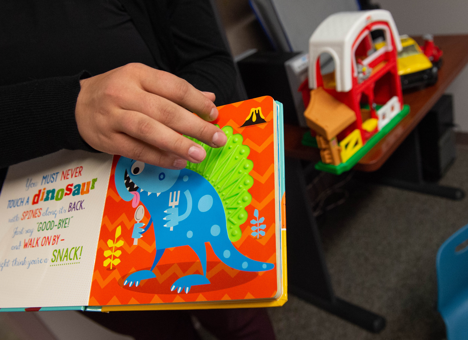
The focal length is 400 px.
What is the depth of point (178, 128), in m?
0.41
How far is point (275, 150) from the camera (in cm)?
42.6
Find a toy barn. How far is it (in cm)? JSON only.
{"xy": [352, 85], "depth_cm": 74.4}
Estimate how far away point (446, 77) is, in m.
0.98
